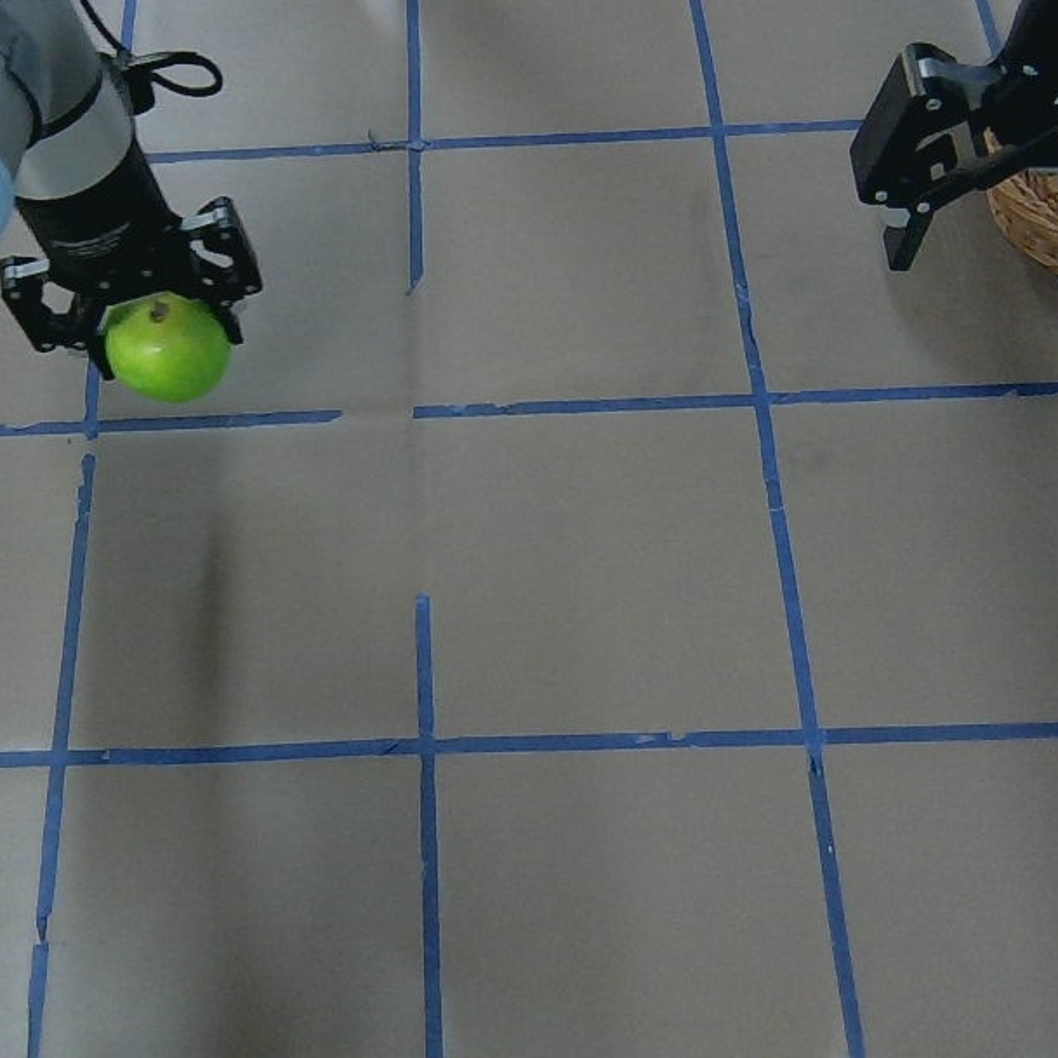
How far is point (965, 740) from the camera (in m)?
0.768
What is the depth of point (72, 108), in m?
0.575
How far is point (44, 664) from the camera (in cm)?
82.3
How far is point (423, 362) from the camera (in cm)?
90.2
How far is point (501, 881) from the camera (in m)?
0.747
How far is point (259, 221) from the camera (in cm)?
96.0
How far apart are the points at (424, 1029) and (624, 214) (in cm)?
59.2
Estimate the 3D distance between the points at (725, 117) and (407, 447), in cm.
38.5
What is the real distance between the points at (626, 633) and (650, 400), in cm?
17.4
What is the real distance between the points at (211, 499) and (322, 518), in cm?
8.2
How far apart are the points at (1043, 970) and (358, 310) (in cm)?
61.5
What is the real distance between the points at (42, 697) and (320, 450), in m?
0.253
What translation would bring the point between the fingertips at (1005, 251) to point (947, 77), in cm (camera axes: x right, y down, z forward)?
-6.2, -5.1, -8.3
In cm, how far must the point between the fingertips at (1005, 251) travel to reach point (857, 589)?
34.6
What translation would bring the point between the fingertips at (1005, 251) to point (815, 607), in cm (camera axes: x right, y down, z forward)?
1.8, 19.4, 28.6
